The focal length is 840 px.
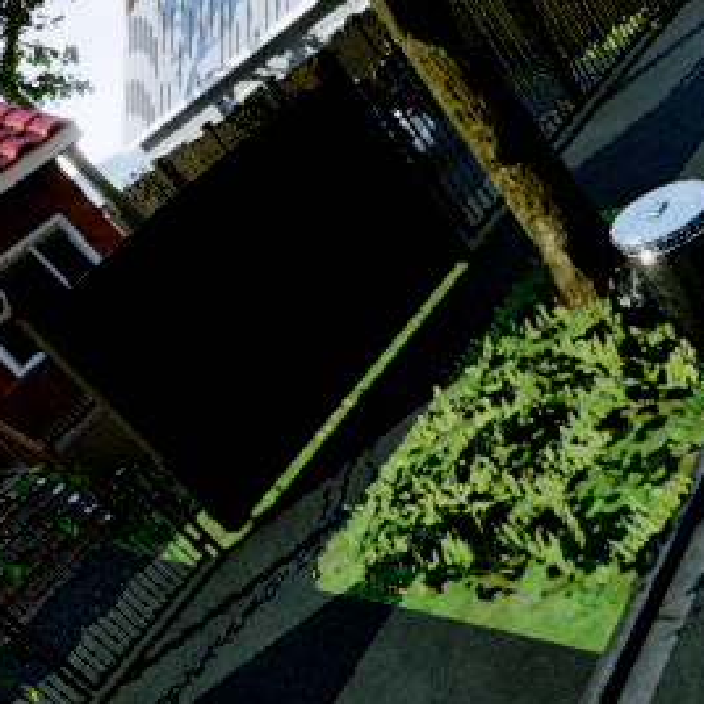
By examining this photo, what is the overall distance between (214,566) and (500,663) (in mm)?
3543

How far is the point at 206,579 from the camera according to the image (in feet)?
23.6

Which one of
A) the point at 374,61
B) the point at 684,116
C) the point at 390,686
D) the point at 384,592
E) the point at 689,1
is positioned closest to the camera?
the point at 390,686

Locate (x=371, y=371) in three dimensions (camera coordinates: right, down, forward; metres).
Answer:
(0.24, 0.20, 8.53)

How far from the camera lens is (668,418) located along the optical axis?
5.00m

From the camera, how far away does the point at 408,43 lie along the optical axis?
5934 millimetres

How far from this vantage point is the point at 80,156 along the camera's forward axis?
24419mm

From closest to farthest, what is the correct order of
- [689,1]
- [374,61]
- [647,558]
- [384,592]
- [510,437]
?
[647,558]
[384,592]
[510,437]
[689,1]
[374,61]

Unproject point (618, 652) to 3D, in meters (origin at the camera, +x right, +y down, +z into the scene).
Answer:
(1.27, 1.42, 3.85)

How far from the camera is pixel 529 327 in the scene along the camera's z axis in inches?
270

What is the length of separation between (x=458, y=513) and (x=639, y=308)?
1948mm

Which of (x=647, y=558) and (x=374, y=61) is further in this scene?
(x=374, y=61)

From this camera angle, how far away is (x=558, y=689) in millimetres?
3962

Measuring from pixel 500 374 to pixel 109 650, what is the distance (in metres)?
3.74

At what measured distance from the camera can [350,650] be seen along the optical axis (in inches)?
203

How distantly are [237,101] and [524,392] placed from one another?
19.7m

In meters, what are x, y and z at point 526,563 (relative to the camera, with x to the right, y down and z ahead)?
(1.03, 1.23, 4.79)

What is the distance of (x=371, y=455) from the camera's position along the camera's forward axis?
23.0ft

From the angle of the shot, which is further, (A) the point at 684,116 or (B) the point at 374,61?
(B) the point at 374,61

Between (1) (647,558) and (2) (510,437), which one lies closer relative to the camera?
(1) (647,558)

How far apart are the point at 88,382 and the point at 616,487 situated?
4117mm

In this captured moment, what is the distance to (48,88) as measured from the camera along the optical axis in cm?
2070

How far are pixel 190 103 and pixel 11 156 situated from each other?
14.5 m
